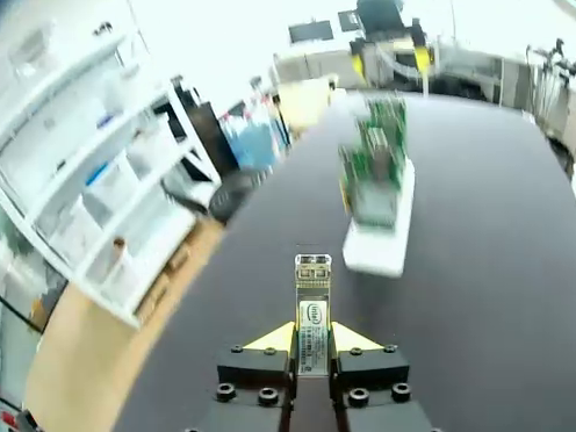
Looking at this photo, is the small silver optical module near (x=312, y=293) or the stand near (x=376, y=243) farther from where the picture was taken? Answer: The stand.
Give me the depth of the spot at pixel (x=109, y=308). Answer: Around 106.7 centimeters.
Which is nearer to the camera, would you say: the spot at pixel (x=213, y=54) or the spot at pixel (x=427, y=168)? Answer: The spot at pixel (x=427, y=168).
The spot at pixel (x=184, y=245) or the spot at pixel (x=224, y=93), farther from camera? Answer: The spot at pixel (x=224, y=93).
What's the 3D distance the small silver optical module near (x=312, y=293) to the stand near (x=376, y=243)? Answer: Around 23.2 centimeters.
